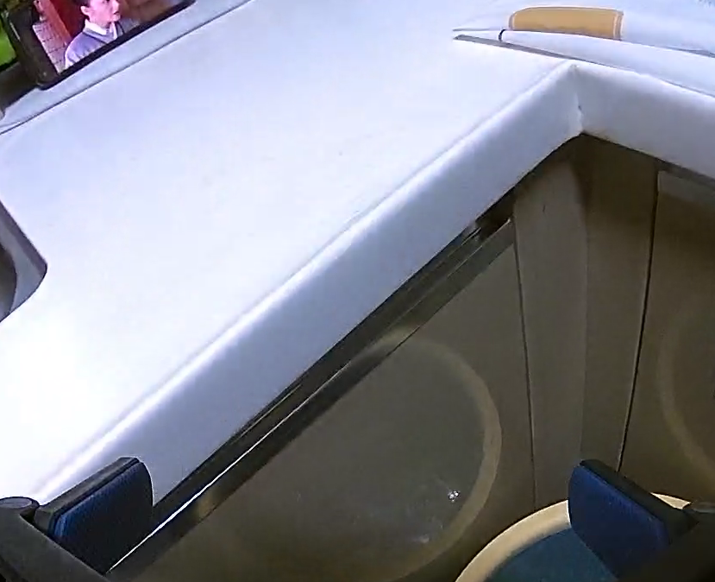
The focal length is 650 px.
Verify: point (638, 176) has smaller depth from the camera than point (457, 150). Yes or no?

no

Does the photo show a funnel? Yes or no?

no

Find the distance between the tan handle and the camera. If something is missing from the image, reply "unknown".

294 mm

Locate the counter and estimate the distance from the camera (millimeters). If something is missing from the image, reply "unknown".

(224, 148), 318 mm

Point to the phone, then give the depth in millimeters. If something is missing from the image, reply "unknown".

(103, 2), 500 mm

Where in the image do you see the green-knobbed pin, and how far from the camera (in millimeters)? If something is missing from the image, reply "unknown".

unknown

